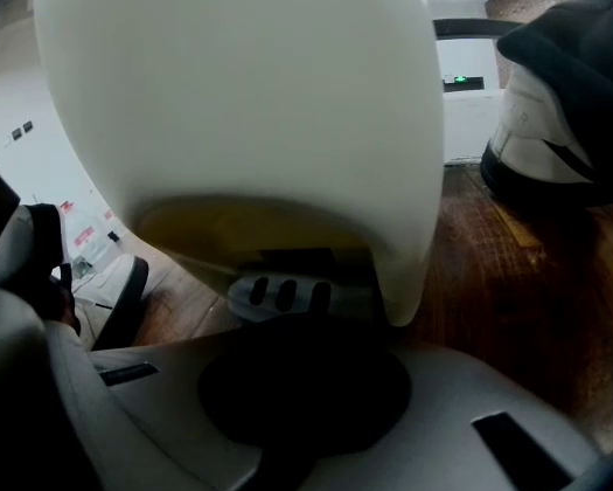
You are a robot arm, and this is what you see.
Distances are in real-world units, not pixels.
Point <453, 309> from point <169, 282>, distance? 0.376m
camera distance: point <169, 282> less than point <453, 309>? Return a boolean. False
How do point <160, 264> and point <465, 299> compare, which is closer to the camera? Point <465, 299>
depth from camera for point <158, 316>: 0.207m
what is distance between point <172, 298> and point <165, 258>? 0.181m
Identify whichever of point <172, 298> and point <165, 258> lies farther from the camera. Point <165, 258>
